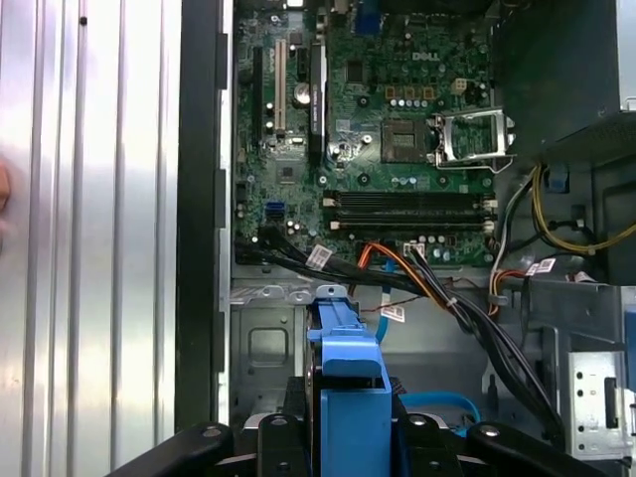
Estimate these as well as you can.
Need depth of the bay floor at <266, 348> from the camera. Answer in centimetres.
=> Approximately 37.3cm.
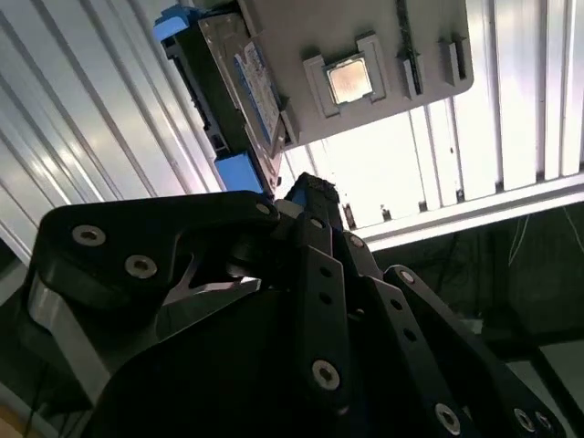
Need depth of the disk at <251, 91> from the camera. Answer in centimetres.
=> Approximately 22.7cm.
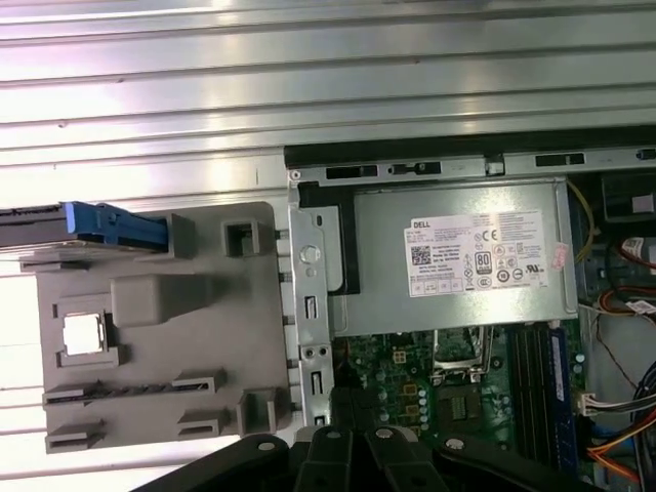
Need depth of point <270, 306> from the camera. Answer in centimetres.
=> Approximately 36.8cm.
